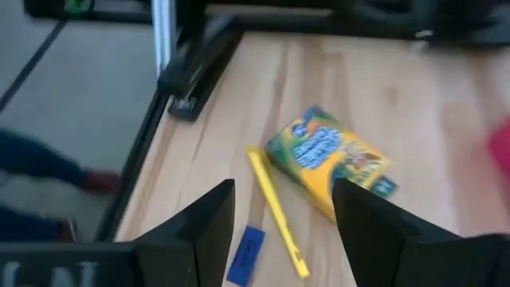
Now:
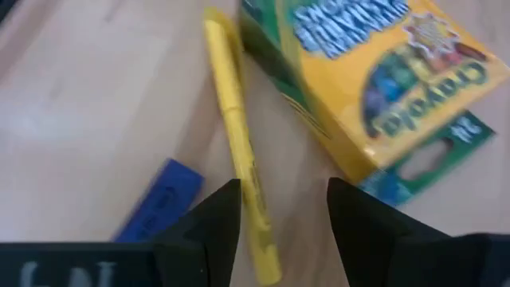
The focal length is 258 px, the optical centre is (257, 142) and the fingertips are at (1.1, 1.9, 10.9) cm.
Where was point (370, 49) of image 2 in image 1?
[330, 162]
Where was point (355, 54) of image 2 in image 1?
[323, 165]
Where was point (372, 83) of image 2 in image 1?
[332, 178]
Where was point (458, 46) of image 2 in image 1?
[367, 154]
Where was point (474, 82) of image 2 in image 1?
[377, 170]
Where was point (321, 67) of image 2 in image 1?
[309, 174]
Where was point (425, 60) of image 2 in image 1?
[353, 163]
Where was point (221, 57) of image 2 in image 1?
[261, 170]
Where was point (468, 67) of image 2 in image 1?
[373, 164]
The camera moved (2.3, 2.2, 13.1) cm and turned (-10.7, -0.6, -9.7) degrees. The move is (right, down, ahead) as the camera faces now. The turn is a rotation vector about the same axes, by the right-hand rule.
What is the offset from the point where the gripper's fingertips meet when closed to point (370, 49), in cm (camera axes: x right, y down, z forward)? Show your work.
In image 1: (330, 162)
Lens distortion: small
Without the rotation = (330, 162) rotated by (10.7, 0.6, 9.7) degrees = (332, 126)
Disparity in y = 126 − 49 = 77 px
Pixels from centre = 126 − 142 = -16 px
Depth = (focal length × move down − pixels from centre × move ahead) ÷ disparity = (258 × 2.2 − (-16) × 13.1) ÷ 77 = (567.6 − (-209.6)) ÷ 77 = 777.2 ÷ 77 = 10.1 cm
Right of the camera = (x − centre x) × depth ÷ focal length = (370 − 257) × 10.1 ÷ 258 = 4.4 cm
Down from the camera = (y − centre y) × depth ÷ focal length = (49 − 142) × 10.1 ÷ 258 = -3.6 cm
From the fingertips = (right, down, depth) − fingertips = (4.4, -3.6, 10.1) − (1.1, 1.9, 10.9) = (3.3, -5.5, -0.8) cm
Between the fingers? no
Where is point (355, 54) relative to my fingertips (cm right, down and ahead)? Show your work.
In image 1: (323, 165)
Lens distortion: small
Without the rotation = (323, 165) rotated by (10.7, 0.6, 9.7) degrees = (325, 128)
Disparity in y = 128 − 54 = 74 px
Pixels from centre = 128 − 142 = -14 px
Depth = (focal length × move down − pixels from centre × move ahead) ÷ disparity = (258 × 2.2 − (-14) × 13.1) ÷ 74 = (567.6 − (-183.4)) ÷ 74 = 751 ÷ 74 = 10.1 cm
Right of the camera = (x − centre x) × depth ÷ focal length = (355 − 257) × 10.1 ÷ 258 = 3.8 cm
Down from the camera = (y − centre y) × depth ÷ focal length = (54 − 142) × 10.1 ÷ 258 = -3.4 cm
From the fingertips = (right, down, depth) − fingertips = (3.8, -3.4, 10.1) − (1.1, 1.9, 10.9) = (2.7, -5.3, -0.8) cm
Between the fingers? no
